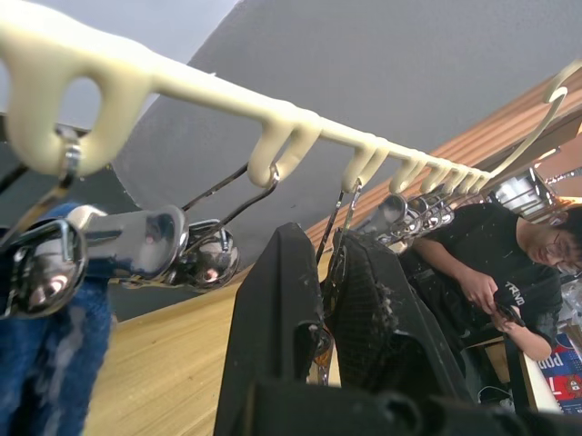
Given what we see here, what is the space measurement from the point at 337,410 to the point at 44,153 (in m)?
0.068

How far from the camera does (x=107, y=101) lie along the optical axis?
67mm

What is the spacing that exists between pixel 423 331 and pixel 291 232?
0.037 meters

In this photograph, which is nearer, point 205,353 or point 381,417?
point 381,417

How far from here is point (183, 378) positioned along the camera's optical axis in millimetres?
312

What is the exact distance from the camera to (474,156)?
63.6cm

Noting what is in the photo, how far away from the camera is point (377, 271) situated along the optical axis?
0.074 m

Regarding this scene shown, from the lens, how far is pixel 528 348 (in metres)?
1.110

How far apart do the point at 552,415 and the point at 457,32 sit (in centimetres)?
79.3

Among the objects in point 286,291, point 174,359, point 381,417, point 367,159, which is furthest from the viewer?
point 174,359

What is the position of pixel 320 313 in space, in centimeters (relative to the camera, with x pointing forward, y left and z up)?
(6.4, -0.5, -1.7)

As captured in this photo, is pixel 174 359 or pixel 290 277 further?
pixel 174 359

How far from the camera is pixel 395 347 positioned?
63 millimetres

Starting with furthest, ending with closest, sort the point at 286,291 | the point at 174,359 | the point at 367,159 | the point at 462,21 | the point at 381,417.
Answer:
the point at 462,21 > the point at 174,359 > the point at 367,159 > the point at 286,291 > the point at 381,417

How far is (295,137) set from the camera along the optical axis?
0.311ft

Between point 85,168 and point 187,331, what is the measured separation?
30.7cm

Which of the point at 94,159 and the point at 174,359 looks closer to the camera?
the point at 94,159

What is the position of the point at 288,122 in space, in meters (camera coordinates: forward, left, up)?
(0.088, 0.001, 0.023)

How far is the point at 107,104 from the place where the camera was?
67 millimetres

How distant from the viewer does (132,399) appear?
275 mm

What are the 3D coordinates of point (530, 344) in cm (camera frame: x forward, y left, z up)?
(109.8, -75.0, -40.2)

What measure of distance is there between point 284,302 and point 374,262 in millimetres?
23
